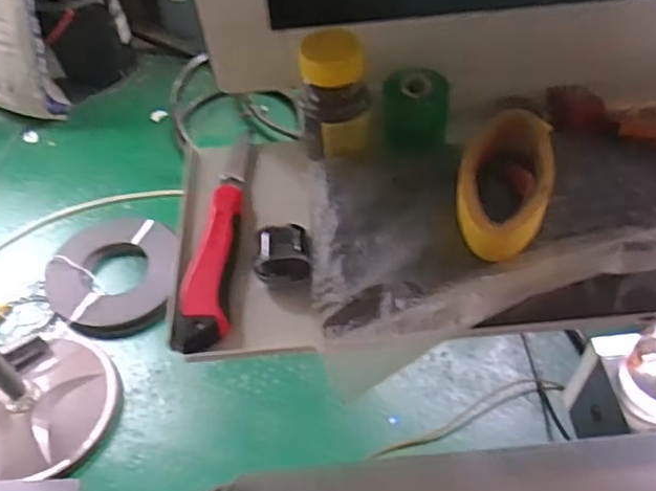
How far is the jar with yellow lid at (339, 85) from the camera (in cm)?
47.9
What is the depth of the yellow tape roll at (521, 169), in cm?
45.1
